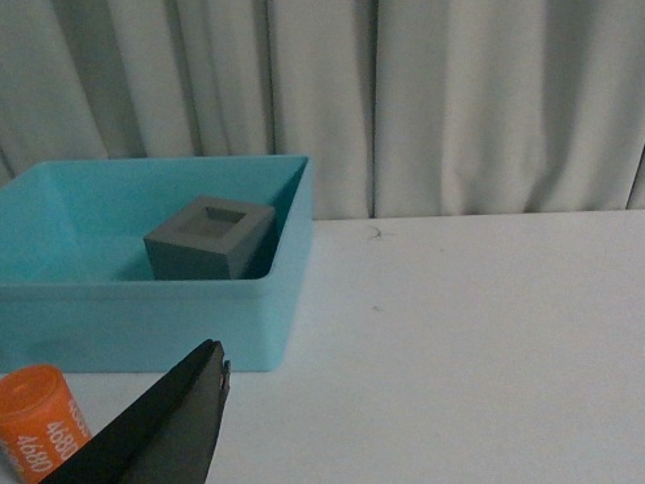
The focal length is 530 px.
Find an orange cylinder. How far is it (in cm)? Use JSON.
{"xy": [34, 425], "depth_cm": 32.3}
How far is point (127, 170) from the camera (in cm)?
59.9
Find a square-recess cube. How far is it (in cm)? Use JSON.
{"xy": [211, 236], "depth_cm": 49.7}
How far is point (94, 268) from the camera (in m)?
0.595
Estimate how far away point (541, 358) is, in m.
0.462
